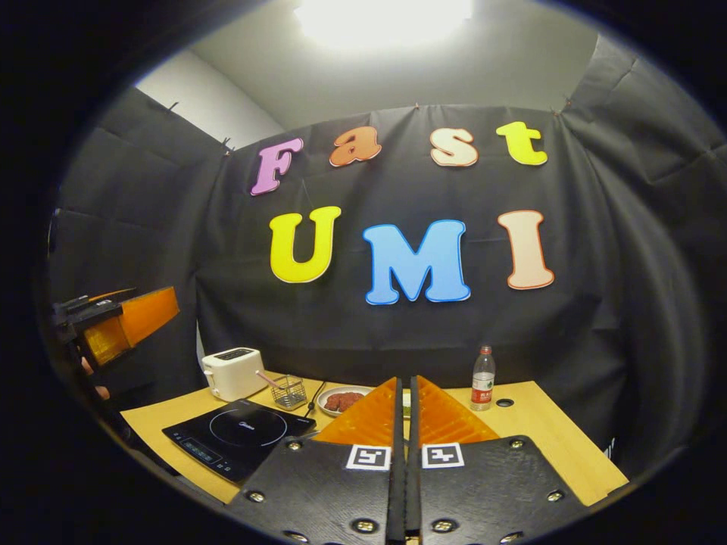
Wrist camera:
Looking at this photo, what's the depth of the spot at [228, 283]?
a: 62.0 cm b: 37.5 cm c: 102.5 cm
c
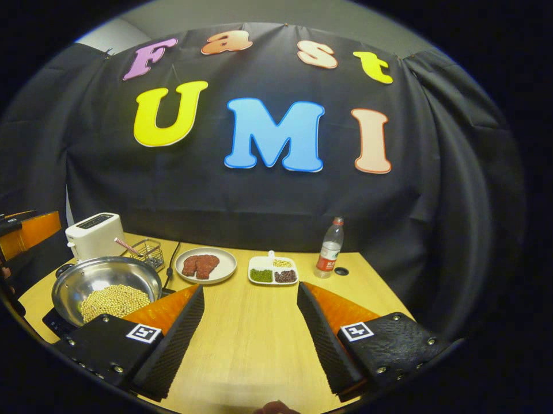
Looking at this photo, what's the depth of the spot at [185, 215]?
a: 121.0 cm b: 65.4 cm
b
